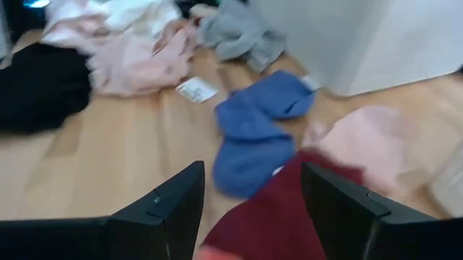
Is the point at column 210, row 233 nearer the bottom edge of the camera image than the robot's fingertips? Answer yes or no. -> Yes.
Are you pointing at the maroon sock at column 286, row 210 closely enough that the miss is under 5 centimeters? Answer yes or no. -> No.
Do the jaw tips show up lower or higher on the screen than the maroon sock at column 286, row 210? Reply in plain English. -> The jaw tips are higher in the image.
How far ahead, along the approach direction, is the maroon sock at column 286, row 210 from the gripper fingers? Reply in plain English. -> To be level with the maroon sock at column 286, row 210, the gripper must still advance 6.6 centimeters.
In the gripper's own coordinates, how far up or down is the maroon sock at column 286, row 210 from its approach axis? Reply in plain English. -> The gripper's vertical error to the maroon sock at column 286, row 210, expressed in its own frame, is 7.7 centimeters down.
